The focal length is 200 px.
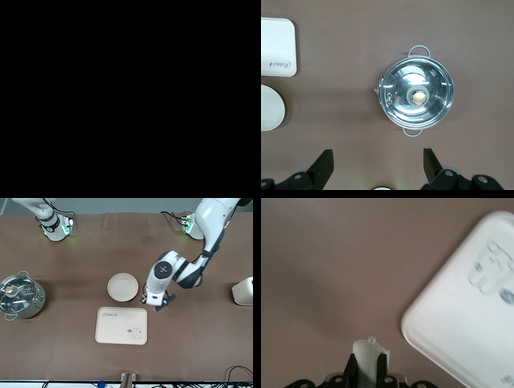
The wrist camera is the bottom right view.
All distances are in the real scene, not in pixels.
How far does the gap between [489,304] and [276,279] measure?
0.312 m

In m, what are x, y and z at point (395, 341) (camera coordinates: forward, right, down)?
(0.295, 0.012, 0.073)

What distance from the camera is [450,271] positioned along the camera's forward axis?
28.4 cm

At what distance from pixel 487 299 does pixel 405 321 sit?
4.96 inches

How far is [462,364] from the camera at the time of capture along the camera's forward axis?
304 mm

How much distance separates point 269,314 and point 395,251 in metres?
0.204

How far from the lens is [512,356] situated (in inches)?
12.13

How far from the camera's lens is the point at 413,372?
30.3 centimetres

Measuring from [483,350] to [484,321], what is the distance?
0.046 m

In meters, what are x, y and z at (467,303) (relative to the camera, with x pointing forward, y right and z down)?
(0.292, 0.117, 0.016)

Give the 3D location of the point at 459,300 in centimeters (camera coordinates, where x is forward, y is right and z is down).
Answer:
(29.1, 10.6, 1.1)

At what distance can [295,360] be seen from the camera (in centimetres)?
28.9

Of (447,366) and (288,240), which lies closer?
(288,240)

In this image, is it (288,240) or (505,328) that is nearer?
(288,240)

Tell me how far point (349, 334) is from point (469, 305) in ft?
0.602

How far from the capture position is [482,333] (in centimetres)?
30.0

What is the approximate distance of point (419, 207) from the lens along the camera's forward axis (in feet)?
0.889

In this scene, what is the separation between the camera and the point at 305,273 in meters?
0.273

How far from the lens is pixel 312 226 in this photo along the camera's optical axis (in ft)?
0.870

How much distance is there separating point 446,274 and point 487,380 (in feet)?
0.602
